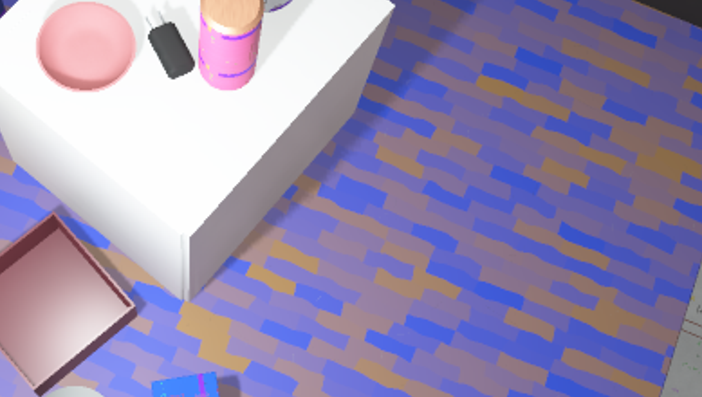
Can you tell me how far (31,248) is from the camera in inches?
51.93

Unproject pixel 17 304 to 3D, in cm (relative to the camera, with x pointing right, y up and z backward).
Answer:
(-36.7, -11.6, -130.5)

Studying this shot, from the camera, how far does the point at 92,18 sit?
3.585 ft

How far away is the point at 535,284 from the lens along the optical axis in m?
1.393

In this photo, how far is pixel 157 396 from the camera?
4.021ft

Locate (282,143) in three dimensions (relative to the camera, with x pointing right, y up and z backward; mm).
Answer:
(-65, 52, -1136)

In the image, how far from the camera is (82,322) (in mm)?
1309

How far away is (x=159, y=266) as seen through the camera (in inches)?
49.29

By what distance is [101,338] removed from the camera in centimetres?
127.3

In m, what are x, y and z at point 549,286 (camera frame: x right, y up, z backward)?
(0.229, -0.101, -1.395)

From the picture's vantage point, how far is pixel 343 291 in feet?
4.465

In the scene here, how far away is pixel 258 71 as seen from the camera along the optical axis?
1109 millimetres
